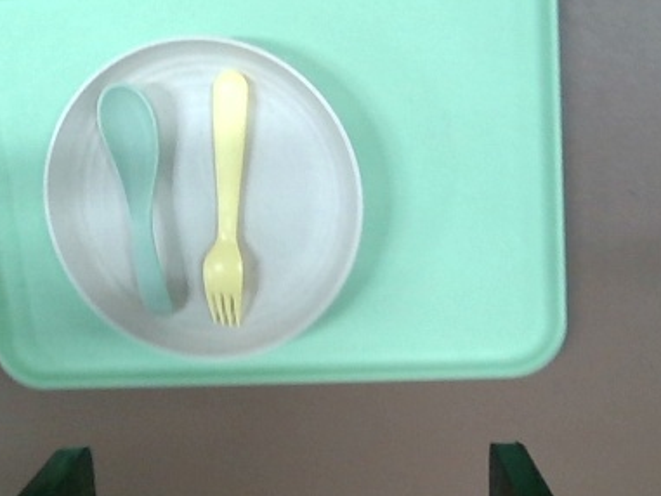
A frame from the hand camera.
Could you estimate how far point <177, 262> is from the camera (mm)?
433 mm

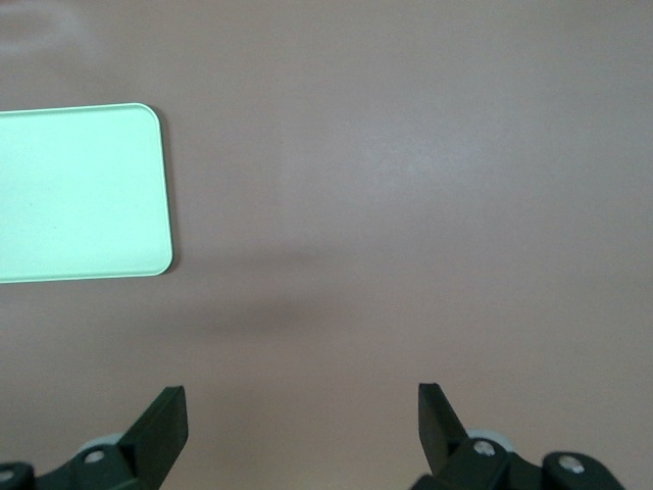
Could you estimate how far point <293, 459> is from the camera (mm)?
661 mm

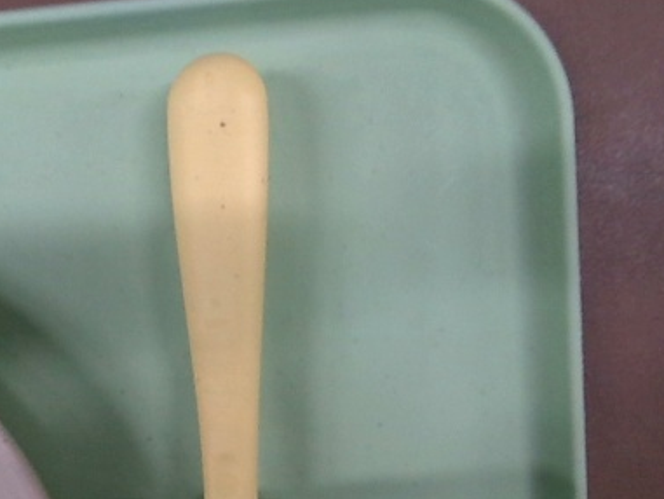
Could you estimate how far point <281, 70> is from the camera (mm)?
165 mm

